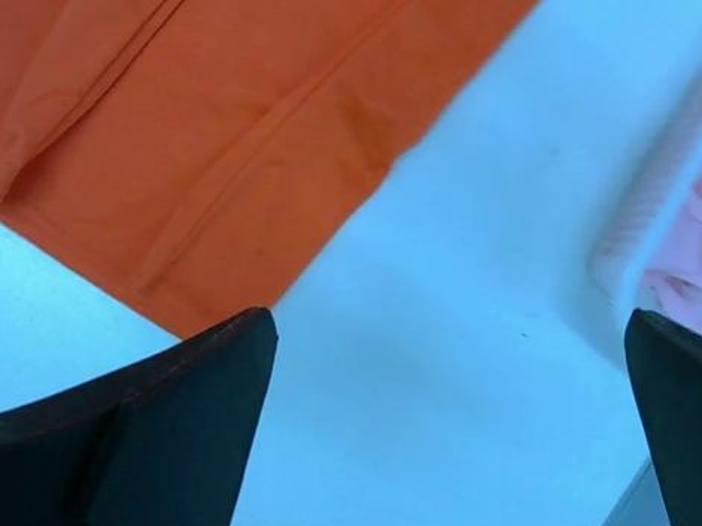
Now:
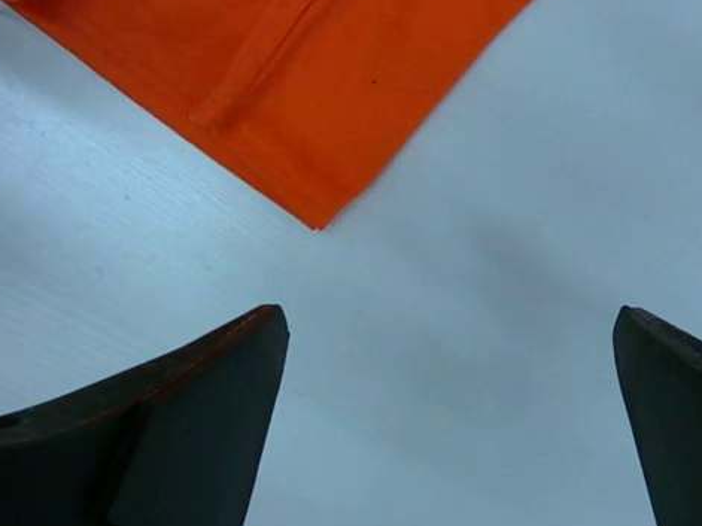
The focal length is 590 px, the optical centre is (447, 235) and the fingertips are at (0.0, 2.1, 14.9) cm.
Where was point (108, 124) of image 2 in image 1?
[51, 289]
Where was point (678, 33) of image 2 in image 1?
[478, 212]
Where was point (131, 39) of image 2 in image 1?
[76, 229]
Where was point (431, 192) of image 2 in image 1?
[305, 327]
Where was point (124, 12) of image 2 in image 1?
[71, 210]
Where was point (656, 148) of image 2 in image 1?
[468, 288]
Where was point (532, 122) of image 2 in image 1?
[377, 275]
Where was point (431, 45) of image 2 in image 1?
[301, 227]
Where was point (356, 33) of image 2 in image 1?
[247, 220]
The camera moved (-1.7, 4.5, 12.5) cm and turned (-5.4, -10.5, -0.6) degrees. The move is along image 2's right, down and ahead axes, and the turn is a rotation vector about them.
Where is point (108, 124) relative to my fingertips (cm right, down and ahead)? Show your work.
Same point in image 1: (51, 289)
Lens distortion: small
With the camera's turn undone = (51, 289) rotated by (5.4, 10.5, 0.6) degrees = (193, 227)
Parallax in y = 227 - 124 = 103 px
Pixels from centre = 227 - 235 = -8 px
Depth = (focal length * move down - pixels from centre * move ahead) / parallax = (590 * 4.5 - (-8) * 12.5) / 103 = (2655 - (-100)) / 103 = 2755 / 103 = 26.7 cm
Right of the camera ≈ -15.5 cm
Down from the camera ≈ -5.1 cm
From the fingertips = (right, down, depth) - fingertips = (-15.5, -5.1, 26.7) - (0.0, 2.1, 14.9) = (-15.5, -7.2, 11.8) cm
Would the fingertips close on that exact spot? no
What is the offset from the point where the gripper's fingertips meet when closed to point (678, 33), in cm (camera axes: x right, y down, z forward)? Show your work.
Same point in image 1: (478, 212)
Lens distortion: small
With the camera's turn undone = (478, 212) rotated by (5.4, 10.5, 0.6) degrees = (590, 155)
Parallax in y = 155 - 33 = 122 px
Pixels from centre = 155 - 235 = -80 px
Depth = (focal length * move down - pixels from centre * move ahead) / parallax = (590 * 4.5 - (-80) * 12.5) / 122 = (2655 - (-1000)) / 122 = 3655 / 122 = 30.0 cm
Right of the camera ≈ 11.9 cm
Down from the camera ≈ -10.4 cm
From the fingertips = (right, down, depth) - fingertips = (11.9, -10.4, 30.0) - (0.0, 2.1, 14.9) = (11.9, -12.5, 15.1) cm
Would the fingertips close on that exact spot? no
